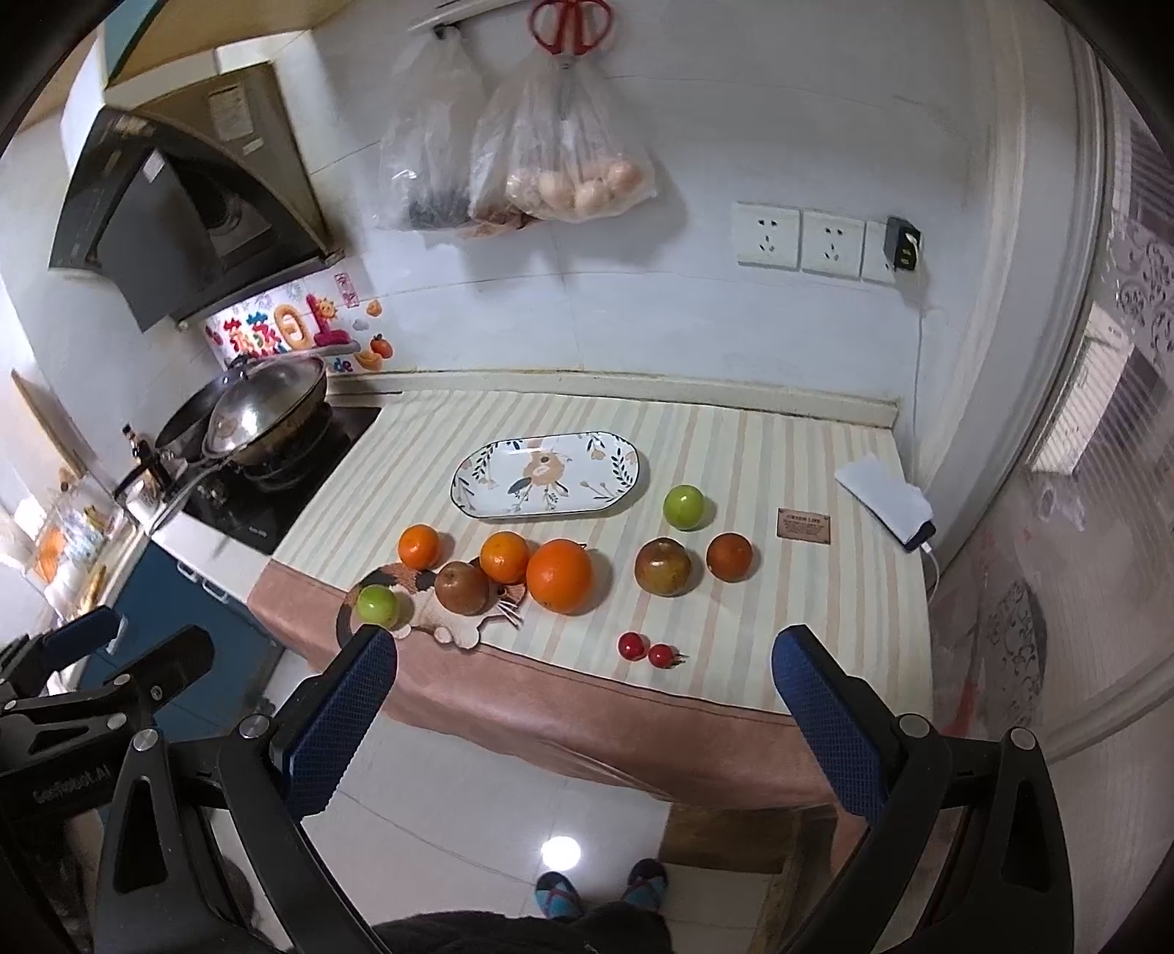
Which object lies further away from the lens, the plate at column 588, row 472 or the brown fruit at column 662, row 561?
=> plate
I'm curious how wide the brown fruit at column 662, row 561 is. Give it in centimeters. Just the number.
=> 6.2
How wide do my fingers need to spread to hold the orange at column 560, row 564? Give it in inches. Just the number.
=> 2.9
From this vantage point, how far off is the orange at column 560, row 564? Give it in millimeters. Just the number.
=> 488
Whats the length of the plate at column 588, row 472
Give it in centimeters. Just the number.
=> 27.7
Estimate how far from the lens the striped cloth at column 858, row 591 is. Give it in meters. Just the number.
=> 0.464
